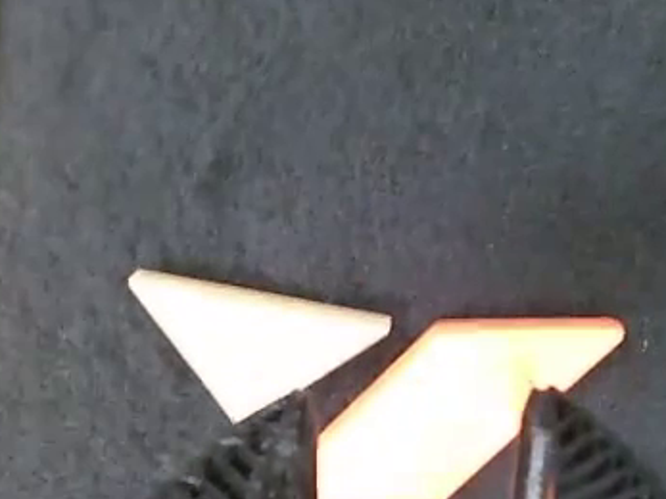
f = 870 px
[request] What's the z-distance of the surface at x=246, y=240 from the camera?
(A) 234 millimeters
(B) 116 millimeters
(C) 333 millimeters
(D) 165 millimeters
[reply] (D) 165 millimeters
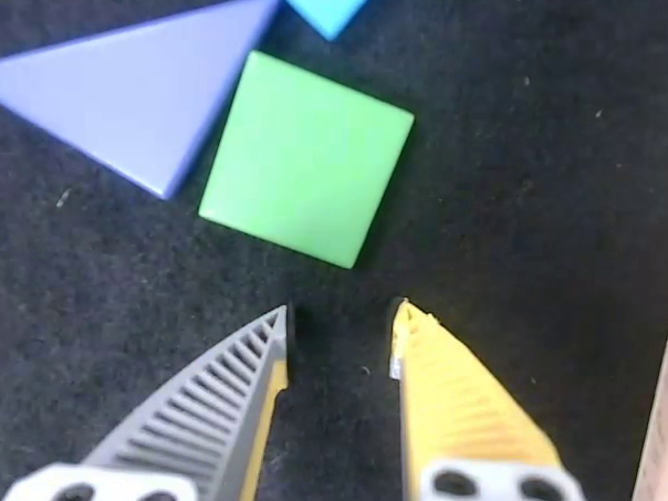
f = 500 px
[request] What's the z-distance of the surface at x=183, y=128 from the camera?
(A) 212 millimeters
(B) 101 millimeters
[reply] (B) 101 millimeters
